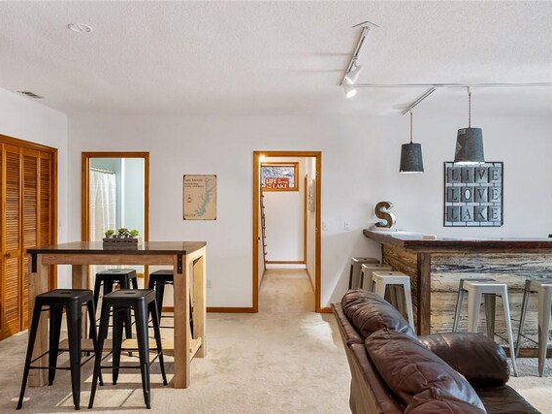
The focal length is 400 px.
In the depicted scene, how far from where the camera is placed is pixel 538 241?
10.7 feet

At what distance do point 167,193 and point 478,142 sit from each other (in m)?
3.53

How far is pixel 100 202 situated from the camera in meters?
6.26

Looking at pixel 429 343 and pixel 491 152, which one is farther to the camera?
pixel 491 152

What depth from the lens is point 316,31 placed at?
2.54 meters

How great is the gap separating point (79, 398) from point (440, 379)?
2.38m

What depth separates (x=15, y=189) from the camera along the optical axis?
4.09 m

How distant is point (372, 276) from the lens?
12.8 feet

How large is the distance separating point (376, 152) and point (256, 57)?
247cm

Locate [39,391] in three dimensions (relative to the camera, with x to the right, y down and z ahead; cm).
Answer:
(-167, 130, 283)

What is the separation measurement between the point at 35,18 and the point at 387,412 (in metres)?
2.80

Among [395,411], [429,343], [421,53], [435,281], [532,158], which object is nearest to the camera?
[395,411]

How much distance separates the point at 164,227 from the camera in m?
5.00

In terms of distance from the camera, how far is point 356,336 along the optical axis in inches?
66.1

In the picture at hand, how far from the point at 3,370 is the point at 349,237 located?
12.1 ft

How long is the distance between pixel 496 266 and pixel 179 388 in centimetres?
279

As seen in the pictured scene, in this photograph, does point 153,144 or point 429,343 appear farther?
point 153,144

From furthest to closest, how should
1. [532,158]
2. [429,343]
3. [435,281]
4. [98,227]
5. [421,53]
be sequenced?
[98,227]
[532,158]
[435,281]
[421,53]
[429,343]

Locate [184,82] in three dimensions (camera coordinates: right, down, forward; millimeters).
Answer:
(-836, -1139, 3649)

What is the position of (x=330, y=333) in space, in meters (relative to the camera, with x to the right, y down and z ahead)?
(0.57, 1.31, 4.12)

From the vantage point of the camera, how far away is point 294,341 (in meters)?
3.86

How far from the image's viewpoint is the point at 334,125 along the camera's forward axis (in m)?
4.96

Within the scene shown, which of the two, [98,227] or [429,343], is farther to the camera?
[98,227]
